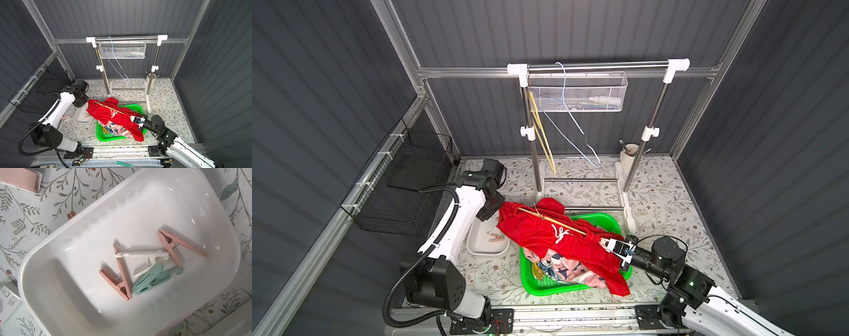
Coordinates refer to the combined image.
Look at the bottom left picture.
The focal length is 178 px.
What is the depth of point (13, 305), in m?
0.245
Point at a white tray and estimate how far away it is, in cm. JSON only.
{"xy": [53, 267], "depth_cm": 25.1}
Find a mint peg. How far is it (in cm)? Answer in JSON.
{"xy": [149, 280], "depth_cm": 24.9}
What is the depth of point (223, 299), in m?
0.281
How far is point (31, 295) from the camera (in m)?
0.204
